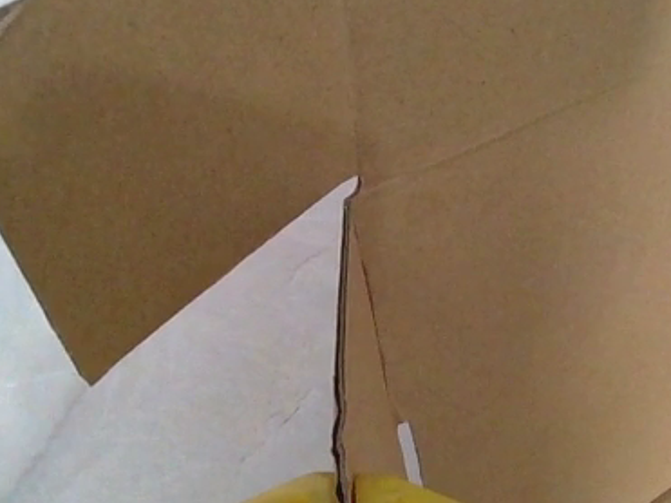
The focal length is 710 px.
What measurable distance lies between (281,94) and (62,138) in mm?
31

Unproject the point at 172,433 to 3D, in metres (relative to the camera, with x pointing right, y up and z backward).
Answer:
(-0.056, -0.063, -0.246)

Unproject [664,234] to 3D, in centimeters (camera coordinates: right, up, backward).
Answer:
(7.7, 0.4, -16.5)

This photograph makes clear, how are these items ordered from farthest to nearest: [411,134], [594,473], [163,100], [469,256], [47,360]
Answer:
[47,360] > [594,473] > [469,256] > [411,134] > [163,100]

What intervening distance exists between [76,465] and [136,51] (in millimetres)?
202

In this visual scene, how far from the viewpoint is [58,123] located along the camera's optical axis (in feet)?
0.231

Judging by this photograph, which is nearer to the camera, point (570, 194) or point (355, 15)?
point (355, 15)

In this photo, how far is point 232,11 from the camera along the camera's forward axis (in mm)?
81

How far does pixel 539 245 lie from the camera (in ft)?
0.475

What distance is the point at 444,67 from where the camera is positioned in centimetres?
11.0

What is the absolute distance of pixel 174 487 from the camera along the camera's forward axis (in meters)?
0.235

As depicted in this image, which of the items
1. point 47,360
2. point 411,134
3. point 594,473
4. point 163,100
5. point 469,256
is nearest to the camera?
point 163,100

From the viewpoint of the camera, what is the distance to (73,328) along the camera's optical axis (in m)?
0.081

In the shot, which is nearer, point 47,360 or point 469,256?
point 469,256

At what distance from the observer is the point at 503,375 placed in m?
0.158

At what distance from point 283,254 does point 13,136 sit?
22.3 cm

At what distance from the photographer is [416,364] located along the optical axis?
142mm

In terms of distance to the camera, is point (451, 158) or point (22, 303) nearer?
point (451, 158)

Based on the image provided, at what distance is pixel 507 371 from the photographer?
15.8 centimetres

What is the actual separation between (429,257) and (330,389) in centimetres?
13.3

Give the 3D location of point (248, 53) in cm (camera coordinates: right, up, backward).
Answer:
(-1.0, 2.4, -8.6)

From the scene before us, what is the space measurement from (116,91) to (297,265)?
21.4 centimetres

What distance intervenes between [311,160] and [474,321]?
0.060 metres
